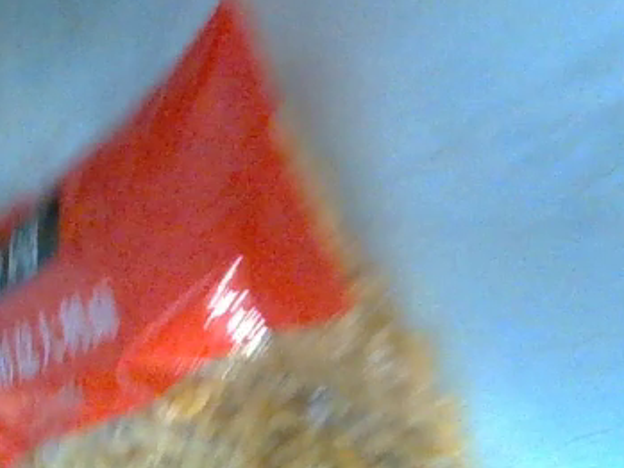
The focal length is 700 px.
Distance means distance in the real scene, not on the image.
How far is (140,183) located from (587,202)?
4.58 inches

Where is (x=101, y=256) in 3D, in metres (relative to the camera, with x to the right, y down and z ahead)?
(-0.055, 0.006, 0.188)

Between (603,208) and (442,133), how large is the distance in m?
0.047

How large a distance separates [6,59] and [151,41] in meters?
0.066

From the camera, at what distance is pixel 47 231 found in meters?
0.199

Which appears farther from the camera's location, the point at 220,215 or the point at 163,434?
the point at 163,434

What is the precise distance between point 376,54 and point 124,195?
3.16 inches

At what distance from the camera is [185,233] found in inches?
7.08

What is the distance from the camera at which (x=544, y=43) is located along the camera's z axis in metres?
0.179

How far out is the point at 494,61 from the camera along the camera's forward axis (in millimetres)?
185

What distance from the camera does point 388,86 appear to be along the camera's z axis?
0.654ft

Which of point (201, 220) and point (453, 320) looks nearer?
point (201, 220)

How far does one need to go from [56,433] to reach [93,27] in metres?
0.134

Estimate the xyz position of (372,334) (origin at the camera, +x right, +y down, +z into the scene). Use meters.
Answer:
(0.017, 0.027, 0.191)

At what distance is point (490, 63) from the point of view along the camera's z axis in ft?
0.610

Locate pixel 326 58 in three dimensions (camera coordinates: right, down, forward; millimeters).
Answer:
(4, -52, 207)

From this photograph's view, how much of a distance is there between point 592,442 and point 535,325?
35 mm

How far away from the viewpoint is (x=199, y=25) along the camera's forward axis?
0.224 metres

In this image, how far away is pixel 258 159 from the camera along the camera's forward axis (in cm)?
17.7

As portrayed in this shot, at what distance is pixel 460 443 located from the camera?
19.4cm

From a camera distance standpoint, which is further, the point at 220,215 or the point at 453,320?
the point at 453,320
